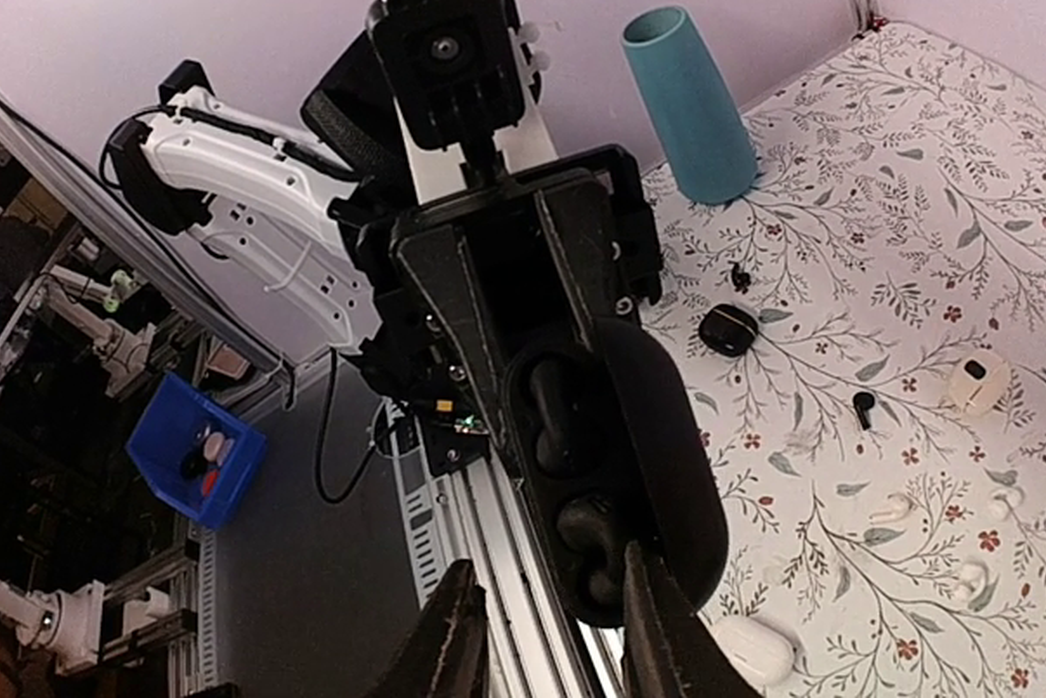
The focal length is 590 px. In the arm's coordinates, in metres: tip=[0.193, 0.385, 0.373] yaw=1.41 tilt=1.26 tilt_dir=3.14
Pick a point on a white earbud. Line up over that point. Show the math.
White earbud: pixel (899, 502)
Where the gripper would land: (604, 605)
Error right in the picture ≈ 0.107 m
Error up in the picture ≈ 0.104 m
Picture right, in the arm's axes = (cos(yaw), sin(yaw)) = (cos(1.41), sin(1.41)) = (0.160, 0.987)
Picture up, in the arm's axes = (-sin(yaw), cos(yaw)) = (-0.987, 0.160)
Move = error right * picture right + error up * picture up = 0.107 * (0.160, 0.987) + 0.104 * (-0.987, 0.160) = (-0.086, 0.122) m
Goal = tip + move = (0.193, 0.385) + (-0.086, 0.122) = (0.107, 0.507) m
Distance to move = sqrt((-0.086)^2 + 0.122^2) = 0.149 m
Lined up before the move (within 0.02 m)? 0.149 >= 0.02, so no
